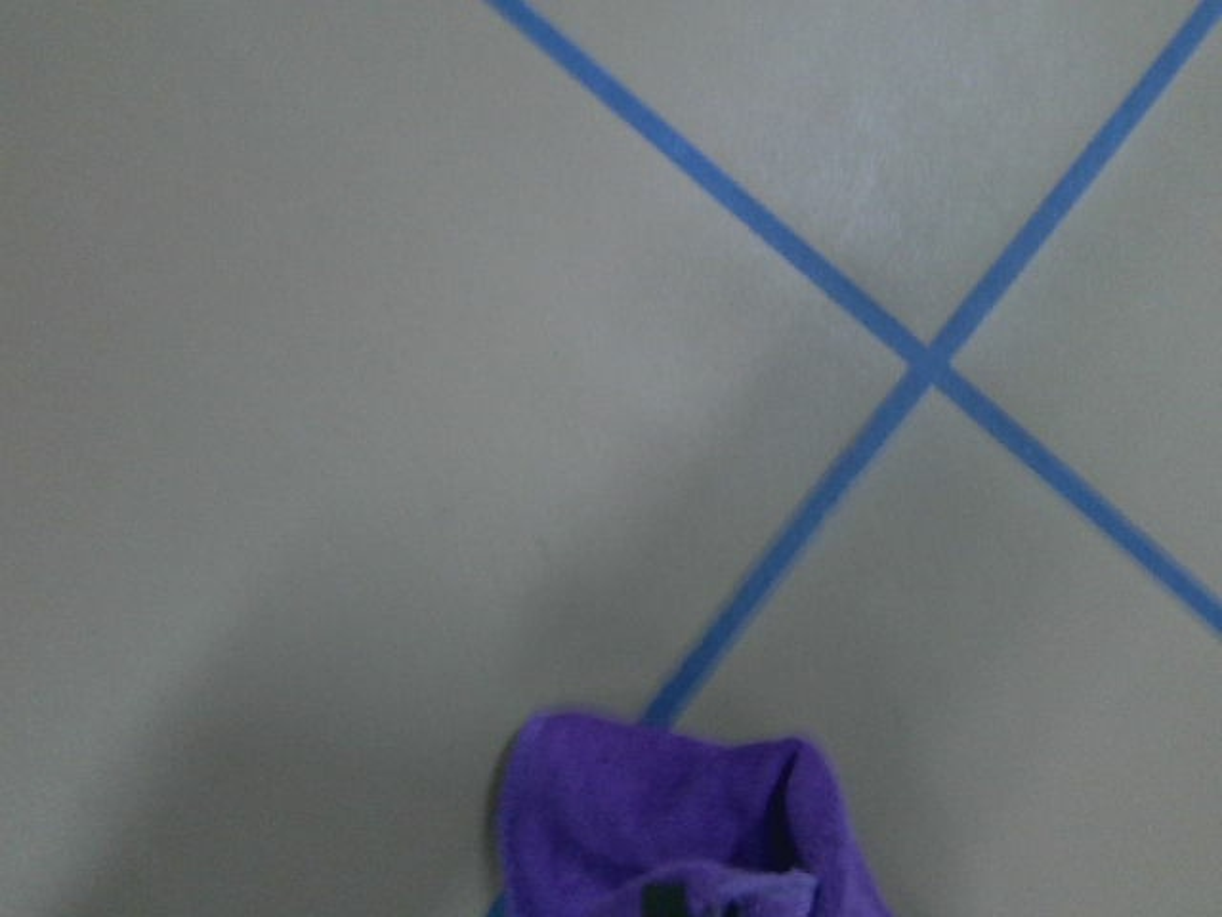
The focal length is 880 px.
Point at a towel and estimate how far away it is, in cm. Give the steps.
Position in the image: (625, 820)
Edge pixels: (499, 814), (846, 814)
Size in the image = 846 − 499 = 347 px
True size ≈ 10.9 cm
Depth = focal length × true size / size in the image = 880 × 10.9 / 347 = 27.6 cm
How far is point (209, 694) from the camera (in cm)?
27.0
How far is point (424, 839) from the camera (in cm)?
27.2
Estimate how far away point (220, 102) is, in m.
0.297
